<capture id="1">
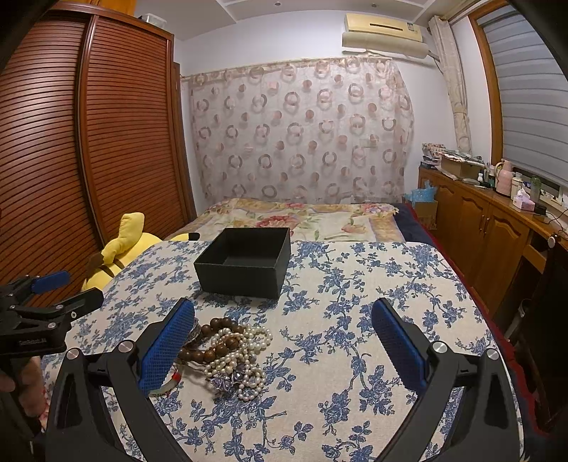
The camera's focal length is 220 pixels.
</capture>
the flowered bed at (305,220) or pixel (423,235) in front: Pixel (423,235).
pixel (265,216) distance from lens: 56 inches.
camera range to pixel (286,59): 65 inches.
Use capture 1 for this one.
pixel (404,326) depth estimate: 3 inches.
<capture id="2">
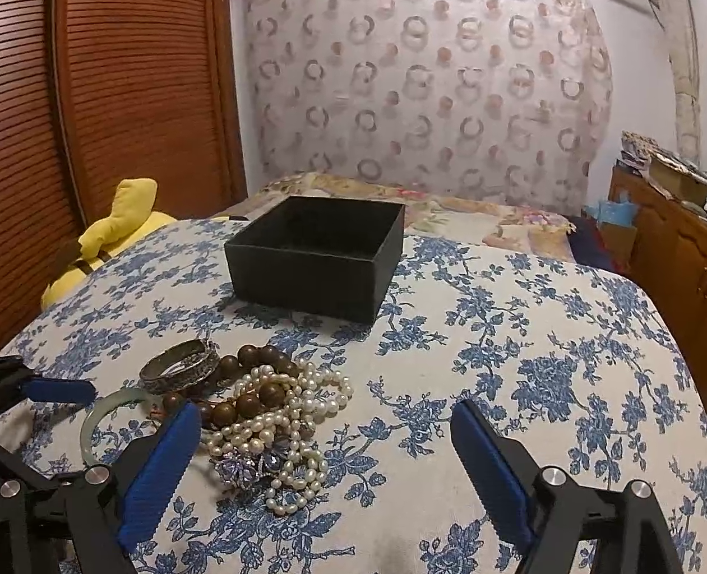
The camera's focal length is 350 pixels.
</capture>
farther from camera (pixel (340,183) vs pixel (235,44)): Pixel (235,44).
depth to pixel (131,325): 11 inches.
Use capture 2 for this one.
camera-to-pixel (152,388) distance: 8 inches.
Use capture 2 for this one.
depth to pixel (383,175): 85 inches.
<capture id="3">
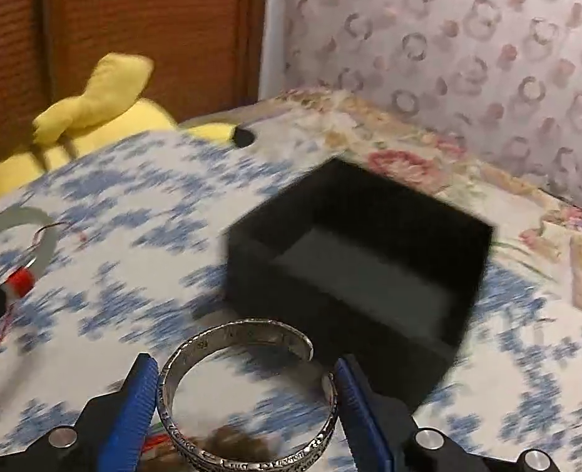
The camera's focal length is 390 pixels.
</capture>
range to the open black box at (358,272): 11 inches.
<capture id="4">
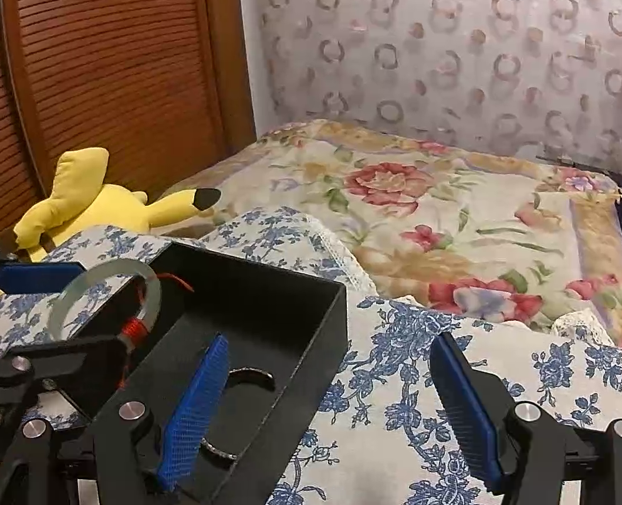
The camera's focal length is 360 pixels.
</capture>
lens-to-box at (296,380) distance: 6 inches.
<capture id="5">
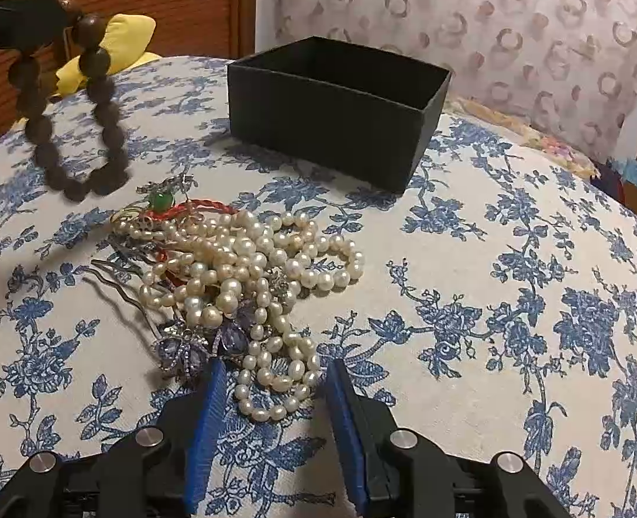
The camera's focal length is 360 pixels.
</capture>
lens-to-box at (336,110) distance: 8 inches.
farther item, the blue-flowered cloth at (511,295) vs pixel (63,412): The blue-flowered cloth at (511,295).
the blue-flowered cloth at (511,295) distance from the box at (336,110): 5 inches.
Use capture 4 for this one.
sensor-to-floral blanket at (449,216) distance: 34 inches.
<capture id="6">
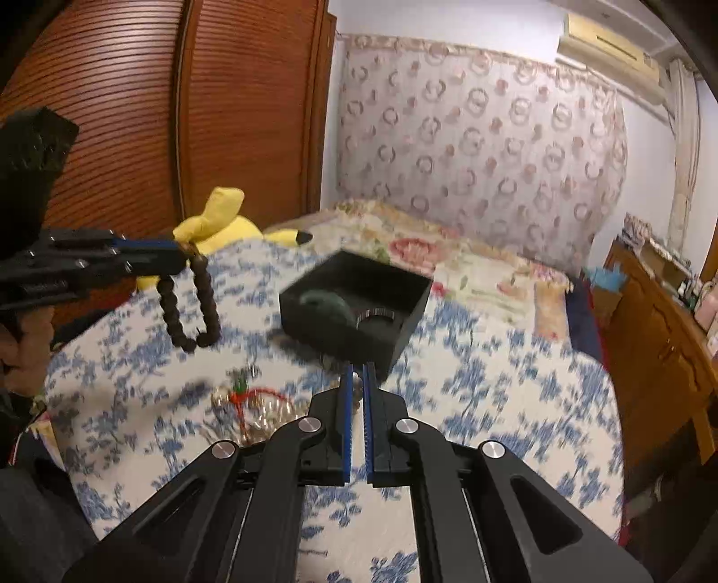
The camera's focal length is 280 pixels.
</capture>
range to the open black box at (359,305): 14 inches.
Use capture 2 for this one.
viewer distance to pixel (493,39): 60 inches.
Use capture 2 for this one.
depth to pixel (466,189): 81 inches.
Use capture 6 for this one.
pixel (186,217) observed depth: 32 inches.
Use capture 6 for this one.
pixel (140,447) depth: 7 inches.
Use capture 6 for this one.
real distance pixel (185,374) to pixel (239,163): 39 inches.
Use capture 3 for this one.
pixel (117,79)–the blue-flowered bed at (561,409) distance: 28 inches.
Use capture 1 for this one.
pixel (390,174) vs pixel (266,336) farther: Pixel (390,174).
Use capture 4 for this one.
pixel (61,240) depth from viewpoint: 22 inches.
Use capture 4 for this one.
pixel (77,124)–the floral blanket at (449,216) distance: 40 inches.
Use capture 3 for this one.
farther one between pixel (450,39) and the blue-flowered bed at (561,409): Pixel (450,39).
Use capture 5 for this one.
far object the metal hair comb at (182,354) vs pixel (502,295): Pixel (502,295).
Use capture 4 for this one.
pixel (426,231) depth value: 32 inches.
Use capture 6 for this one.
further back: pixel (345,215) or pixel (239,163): Pixel (345,215).
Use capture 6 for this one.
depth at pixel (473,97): 57 inches.
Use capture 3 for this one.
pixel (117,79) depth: 23 inches.
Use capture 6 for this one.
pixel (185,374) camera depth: 10 inches.
